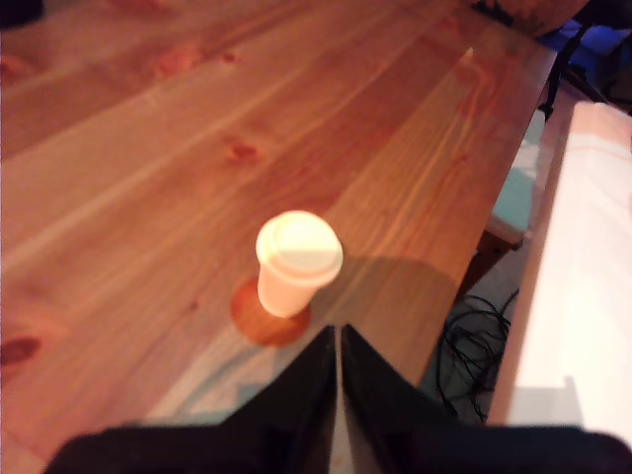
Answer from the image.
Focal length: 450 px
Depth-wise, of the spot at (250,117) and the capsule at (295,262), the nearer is the capsule at (295,262).
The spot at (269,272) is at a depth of 18.0 cm.
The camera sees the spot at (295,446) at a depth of 7.5 cm.
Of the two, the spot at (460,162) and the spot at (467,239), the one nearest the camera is the spot at (467,239).
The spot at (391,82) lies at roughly 37.9 cm from the camera.
